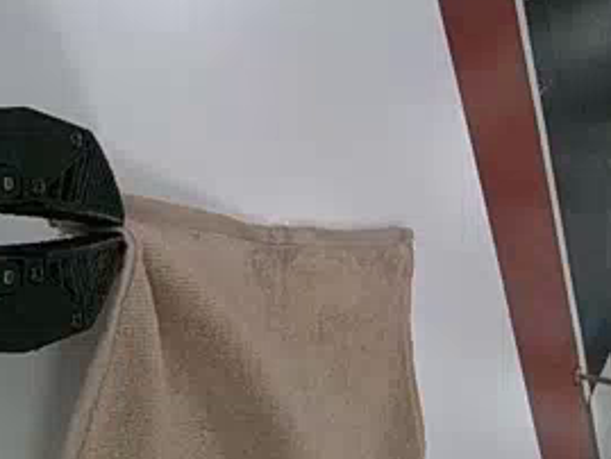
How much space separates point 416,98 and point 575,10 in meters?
3.572

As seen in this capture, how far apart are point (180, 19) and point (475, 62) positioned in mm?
2268

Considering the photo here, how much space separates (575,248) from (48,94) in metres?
3.564

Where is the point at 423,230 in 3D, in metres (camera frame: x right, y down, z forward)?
(0.109, 0.001, 0.462)

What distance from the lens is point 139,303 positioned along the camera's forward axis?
251mm

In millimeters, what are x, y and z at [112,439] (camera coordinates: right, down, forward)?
(-97, 106, 243)

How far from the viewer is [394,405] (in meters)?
0.415

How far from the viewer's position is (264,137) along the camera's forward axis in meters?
0.328

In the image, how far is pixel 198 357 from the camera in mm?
281

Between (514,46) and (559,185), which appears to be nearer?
(514,46)

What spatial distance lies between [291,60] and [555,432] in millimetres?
3345

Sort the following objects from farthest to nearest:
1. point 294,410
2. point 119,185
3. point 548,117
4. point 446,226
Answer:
point 548,117
point 446,226
point 294,410
point 119,185

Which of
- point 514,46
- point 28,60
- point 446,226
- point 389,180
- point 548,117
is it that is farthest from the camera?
point 548,117

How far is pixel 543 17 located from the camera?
2.891 metres

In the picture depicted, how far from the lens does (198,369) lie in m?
0.282

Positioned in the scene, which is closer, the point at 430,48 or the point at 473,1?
the point at 430,48

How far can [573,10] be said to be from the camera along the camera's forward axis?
328.0 cm

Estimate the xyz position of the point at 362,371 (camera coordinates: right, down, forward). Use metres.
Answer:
(0.044, 0.112, 0.390)

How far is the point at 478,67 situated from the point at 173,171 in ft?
7.578

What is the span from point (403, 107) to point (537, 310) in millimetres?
2715

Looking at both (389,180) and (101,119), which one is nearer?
(101,119)

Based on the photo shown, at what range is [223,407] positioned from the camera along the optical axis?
293 mm

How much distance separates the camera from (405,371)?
426 mm
